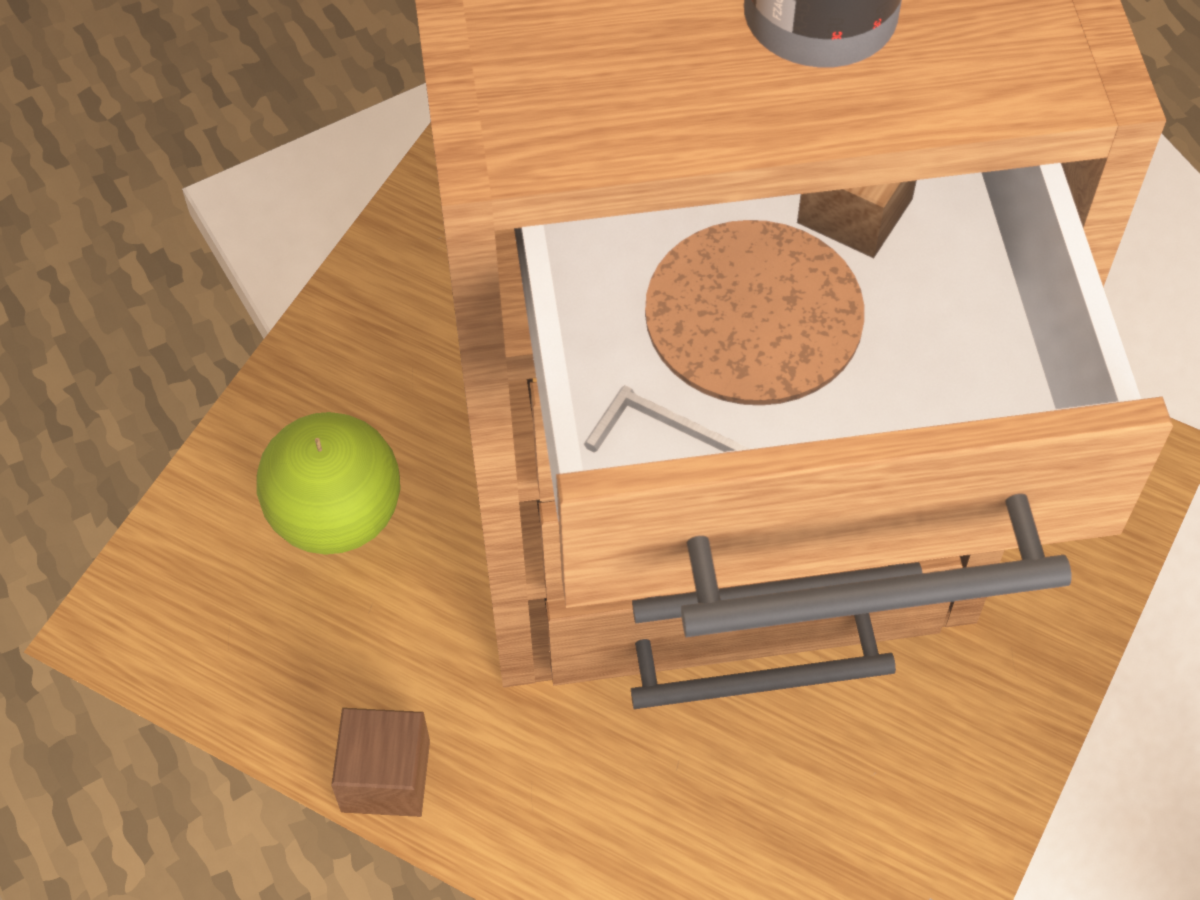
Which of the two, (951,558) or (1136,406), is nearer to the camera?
(1136,406)

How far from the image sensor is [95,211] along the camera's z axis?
207.1 centimetres

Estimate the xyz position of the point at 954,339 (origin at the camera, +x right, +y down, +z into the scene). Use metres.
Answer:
(0.141, -0.044, 0.756)

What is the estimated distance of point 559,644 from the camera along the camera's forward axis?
0.965 meters

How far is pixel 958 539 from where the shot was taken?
696mm

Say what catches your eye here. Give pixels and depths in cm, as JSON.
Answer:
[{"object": "coaster", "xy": [754, 312], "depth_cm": 75.8}, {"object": "cube", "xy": [381, 762], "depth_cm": 96.3}]

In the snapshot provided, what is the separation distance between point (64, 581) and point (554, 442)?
1.287 metres

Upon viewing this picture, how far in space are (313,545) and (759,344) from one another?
1.212 feet

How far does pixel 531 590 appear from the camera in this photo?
0.936 metres

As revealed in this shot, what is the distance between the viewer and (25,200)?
6.823 feet

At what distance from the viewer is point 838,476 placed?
0.642m

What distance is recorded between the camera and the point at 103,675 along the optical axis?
1.035 m

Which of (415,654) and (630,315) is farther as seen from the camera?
(415,654)

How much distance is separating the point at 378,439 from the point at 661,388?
1.084ft

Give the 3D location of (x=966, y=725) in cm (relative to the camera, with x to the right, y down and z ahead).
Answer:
(19.5, 14.7, 101.6)

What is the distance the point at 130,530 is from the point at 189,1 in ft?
4.263

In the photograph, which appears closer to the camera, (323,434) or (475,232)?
(475,232)

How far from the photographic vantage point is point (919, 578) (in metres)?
0.654
